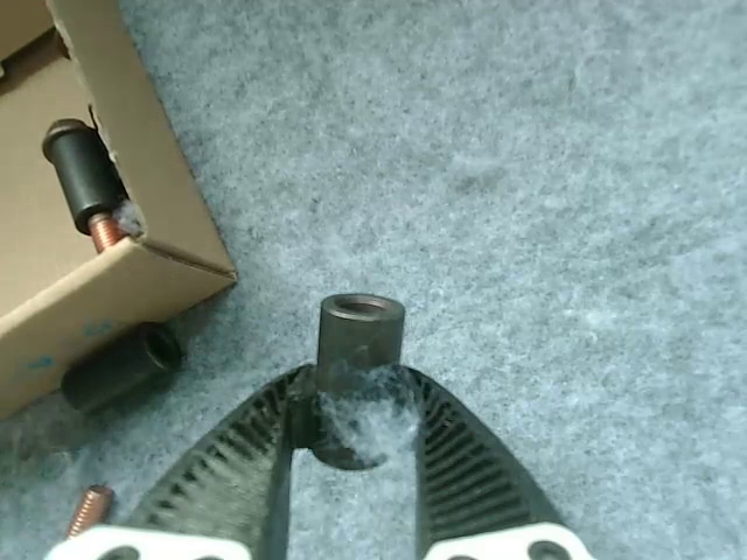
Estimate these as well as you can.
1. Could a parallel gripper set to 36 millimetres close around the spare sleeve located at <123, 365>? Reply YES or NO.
YES
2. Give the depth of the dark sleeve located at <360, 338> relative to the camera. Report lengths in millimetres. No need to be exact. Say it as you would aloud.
one hundred seven millimetres
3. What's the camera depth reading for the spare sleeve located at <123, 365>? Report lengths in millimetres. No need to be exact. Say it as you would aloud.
one hundred sixty-nine millimetres
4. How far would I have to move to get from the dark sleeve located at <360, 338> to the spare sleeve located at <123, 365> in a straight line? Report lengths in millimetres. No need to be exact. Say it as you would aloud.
one hundred one millimetres
